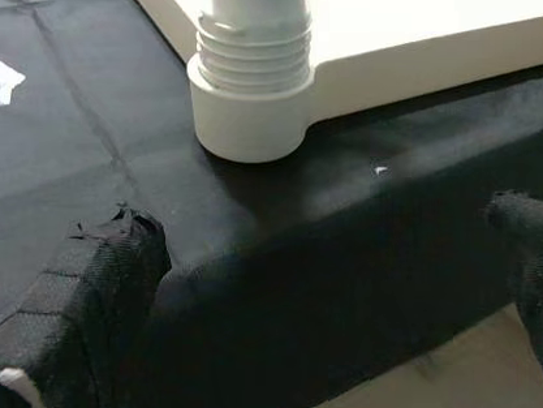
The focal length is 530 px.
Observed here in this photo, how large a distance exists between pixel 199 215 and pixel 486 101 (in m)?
0.173

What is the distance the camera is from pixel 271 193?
0.756 feet

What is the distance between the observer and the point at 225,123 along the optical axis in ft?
0.745

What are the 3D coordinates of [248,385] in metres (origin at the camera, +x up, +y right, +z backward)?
(-0.076, -0.009, -0.229)

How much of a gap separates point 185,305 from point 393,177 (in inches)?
4.32

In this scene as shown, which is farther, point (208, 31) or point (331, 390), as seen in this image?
point (331, 390)

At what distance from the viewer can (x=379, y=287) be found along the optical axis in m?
0.245

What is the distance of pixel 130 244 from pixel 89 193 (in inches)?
5.92

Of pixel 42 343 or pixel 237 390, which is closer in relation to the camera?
pixel 42 343

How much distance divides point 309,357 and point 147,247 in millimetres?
164

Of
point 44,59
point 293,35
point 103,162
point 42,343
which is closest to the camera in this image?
point 42,343

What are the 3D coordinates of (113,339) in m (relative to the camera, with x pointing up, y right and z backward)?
(-0.020, -0.023, -0.082)

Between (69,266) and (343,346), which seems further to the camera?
(343,346)

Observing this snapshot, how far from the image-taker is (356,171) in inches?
9.60

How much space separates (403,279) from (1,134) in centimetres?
20.4

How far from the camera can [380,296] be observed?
0.249 m

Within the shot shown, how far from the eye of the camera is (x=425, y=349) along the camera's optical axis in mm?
285

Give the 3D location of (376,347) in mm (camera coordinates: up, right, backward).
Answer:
(-70, 52, -264)

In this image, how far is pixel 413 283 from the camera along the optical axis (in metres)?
0.257

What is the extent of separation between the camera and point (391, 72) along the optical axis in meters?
0.265

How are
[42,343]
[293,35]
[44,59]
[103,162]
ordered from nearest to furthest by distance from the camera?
[42,343] < [293,35] < [103,162] < [44,59]

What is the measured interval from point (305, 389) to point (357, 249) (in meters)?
0.072

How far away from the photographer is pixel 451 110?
0.918 ft
